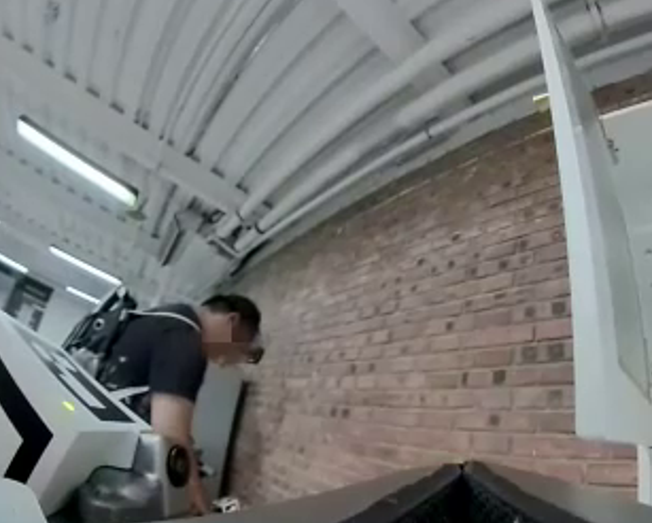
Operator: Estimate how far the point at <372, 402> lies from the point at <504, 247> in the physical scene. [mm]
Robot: I get 701 millimeters.
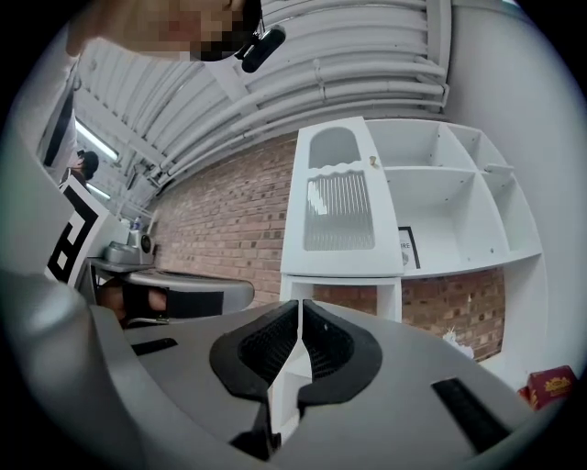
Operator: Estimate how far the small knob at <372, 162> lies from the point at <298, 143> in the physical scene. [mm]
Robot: I get 322 millimeters.
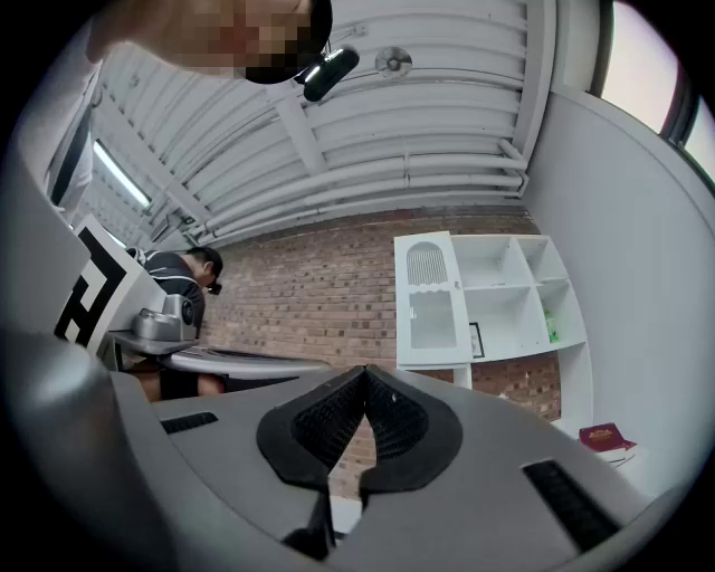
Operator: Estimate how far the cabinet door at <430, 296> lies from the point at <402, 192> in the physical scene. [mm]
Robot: I get 1023 millimeters.
